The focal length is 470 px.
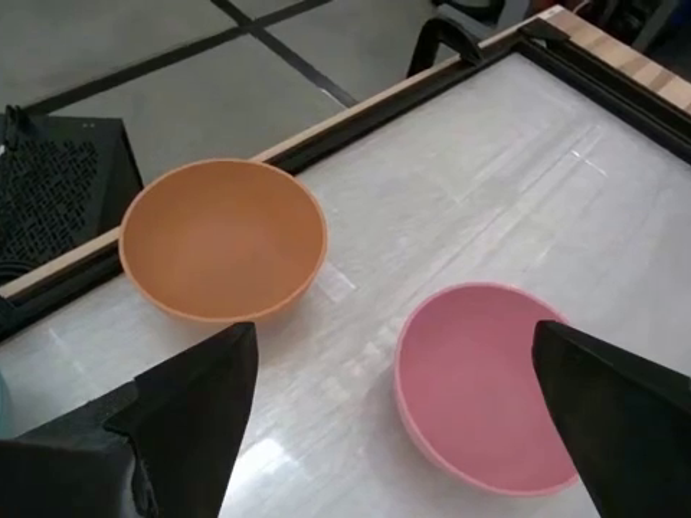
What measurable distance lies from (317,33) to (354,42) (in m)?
0.151

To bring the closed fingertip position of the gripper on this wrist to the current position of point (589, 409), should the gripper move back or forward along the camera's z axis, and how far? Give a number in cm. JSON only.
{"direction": "back", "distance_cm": 2.5}

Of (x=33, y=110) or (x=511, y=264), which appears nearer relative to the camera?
(x=511, y=264)

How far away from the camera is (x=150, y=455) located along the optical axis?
2.46 inches

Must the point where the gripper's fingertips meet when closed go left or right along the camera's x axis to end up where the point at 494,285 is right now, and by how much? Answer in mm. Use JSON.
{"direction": "right", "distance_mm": 100}

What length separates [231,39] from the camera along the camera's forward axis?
1.733 meters

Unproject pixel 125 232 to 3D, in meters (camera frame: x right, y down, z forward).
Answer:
(-0.153, -0.018, 0.325)

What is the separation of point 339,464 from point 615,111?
0.602 m

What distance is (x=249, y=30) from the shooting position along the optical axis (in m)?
1.785

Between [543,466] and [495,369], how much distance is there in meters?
0.079

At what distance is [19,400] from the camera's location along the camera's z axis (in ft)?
1.083

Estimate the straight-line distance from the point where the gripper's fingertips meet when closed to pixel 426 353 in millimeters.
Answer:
259

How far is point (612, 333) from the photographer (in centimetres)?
43.5

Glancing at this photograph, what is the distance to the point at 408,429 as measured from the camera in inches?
11.96

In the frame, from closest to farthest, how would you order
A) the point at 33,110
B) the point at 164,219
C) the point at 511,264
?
the point at 164,219 → the point at 511,264 → the point at 33,110

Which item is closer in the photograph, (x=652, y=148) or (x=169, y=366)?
(x=169, y=366)

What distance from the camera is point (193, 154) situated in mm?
1389

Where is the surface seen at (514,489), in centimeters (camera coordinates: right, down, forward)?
(11.0, 15.0, 29.7)

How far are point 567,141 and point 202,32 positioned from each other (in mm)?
1570

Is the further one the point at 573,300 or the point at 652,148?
the point at 652,148

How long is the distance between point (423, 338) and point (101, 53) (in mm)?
1694

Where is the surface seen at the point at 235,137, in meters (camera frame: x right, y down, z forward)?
(-0.342, -0.378, 1.453)

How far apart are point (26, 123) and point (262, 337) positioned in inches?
25.19

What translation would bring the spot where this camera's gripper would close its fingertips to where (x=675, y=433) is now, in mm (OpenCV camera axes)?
(35, 5, -45)

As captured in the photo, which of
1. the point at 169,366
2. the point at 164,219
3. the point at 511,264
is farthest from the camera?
the point at 511,264

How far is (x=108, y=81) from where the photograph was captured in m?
1.507

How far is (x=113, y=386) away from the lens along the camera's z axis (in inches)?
13.56
